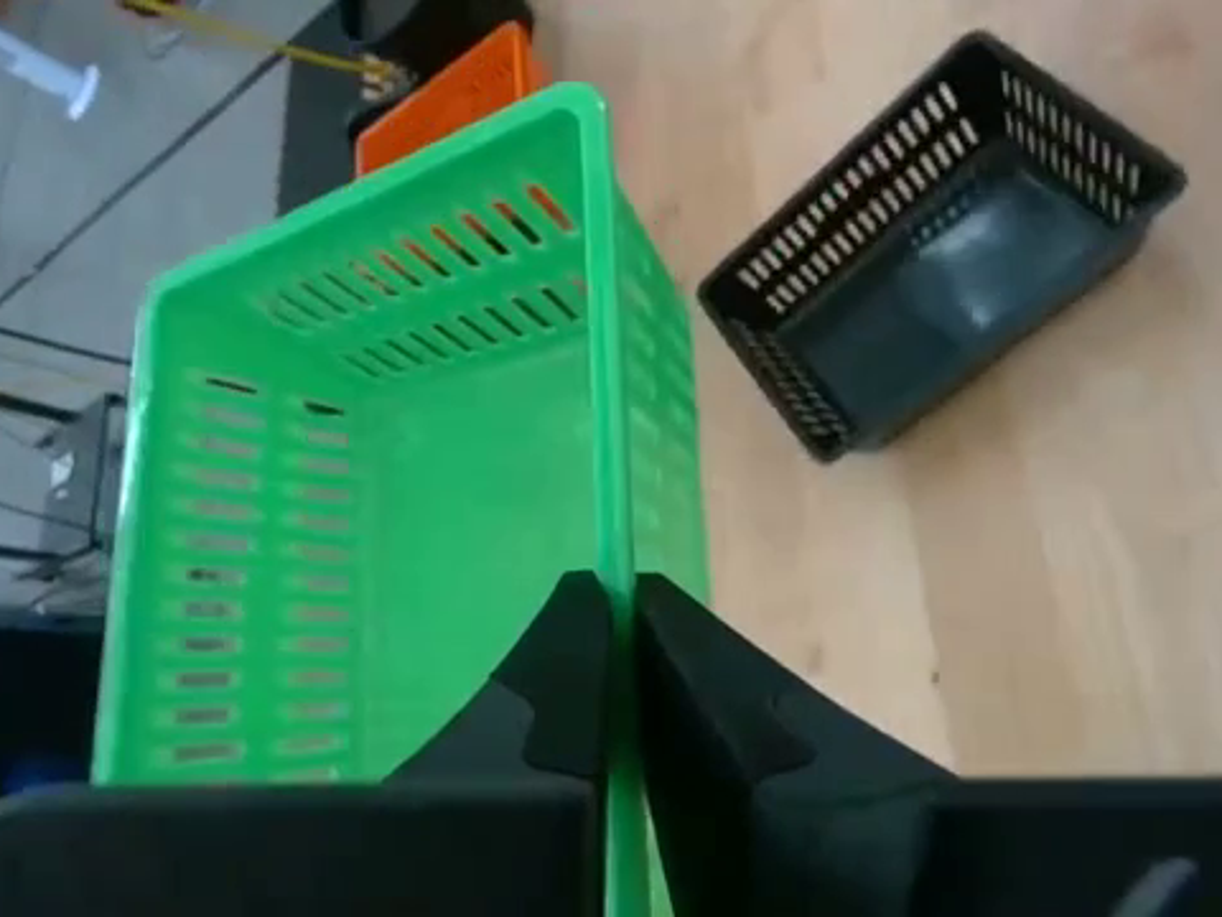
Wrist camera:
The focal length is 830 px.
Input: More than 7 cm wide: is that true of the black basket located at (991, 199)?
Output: Yes.
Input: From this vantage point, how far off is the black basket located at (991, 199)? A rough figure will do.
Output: 37 cm.
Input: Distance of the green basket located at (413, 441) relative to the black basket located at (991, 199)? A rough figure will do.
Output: 30 cm.
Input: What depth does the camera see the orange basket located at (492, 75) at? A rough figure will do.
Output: 53 cm.
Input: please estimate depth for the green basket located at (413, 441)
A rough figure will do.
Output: 20 cm.
